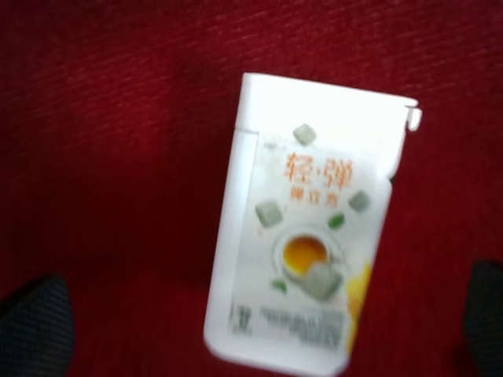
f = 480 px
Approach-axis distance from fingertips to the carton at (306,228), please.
Something like 0.3 in.
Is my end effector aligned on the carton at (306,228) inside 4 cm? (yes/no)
yes
